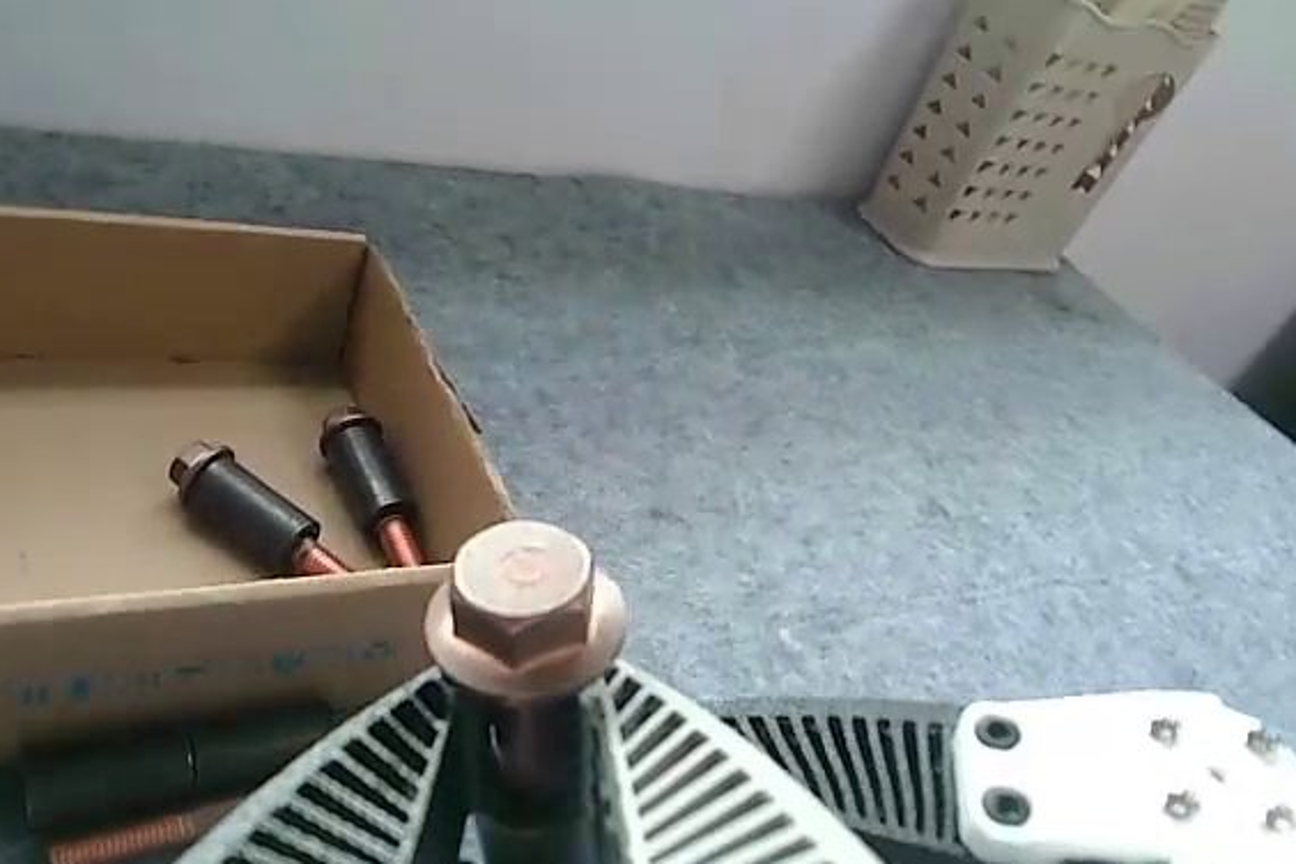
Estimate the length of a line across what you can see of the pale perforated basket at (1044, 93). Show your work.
Physical size ≈ 12.1 cm
Edges: (928, 83), (1117, 171)
Apparent size = √((1117 - 928)² + (171 - 83)²) = 208 px
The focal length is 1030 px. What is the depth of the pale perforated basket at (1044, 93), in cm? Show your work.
Distance = focal length × physical size / apparent size = 1030 × 12.1 / 208 = 59.9 cm
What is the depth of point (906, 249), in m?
0.601
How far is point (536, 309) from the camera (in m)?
0.429
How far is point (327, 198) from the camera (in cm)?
43.8
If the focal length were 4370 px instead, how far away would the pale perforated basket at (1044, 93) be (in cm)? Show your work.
Distance = focal length × physical size / apparent size = 4370 × 12.1 / 208 = 254.2 cm
